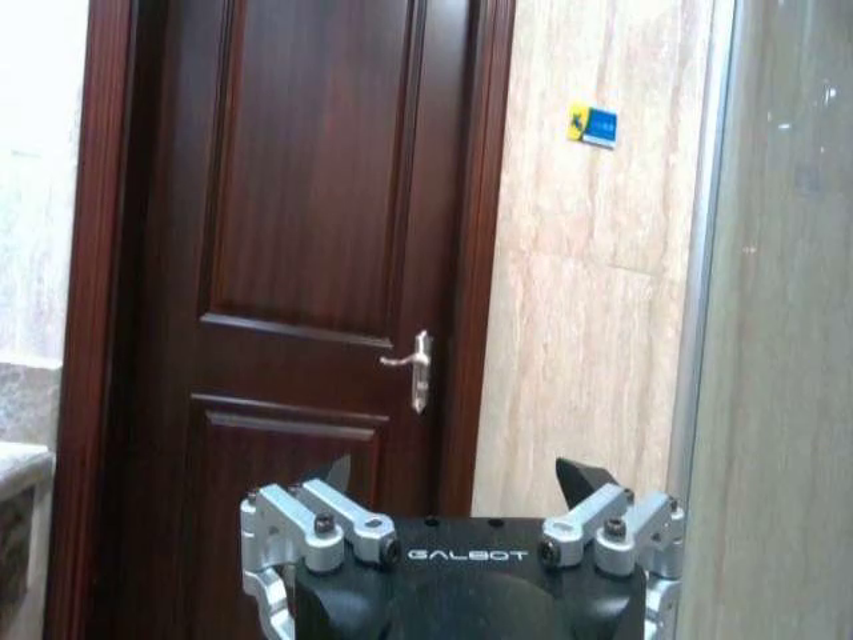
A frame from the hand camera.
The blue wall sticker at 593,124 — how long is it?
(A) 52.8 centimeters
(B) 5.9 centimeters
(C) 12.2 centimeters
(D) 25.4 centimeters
C
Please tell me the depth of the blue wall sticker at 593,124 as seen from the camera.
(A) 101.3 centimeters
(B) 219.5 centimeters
A
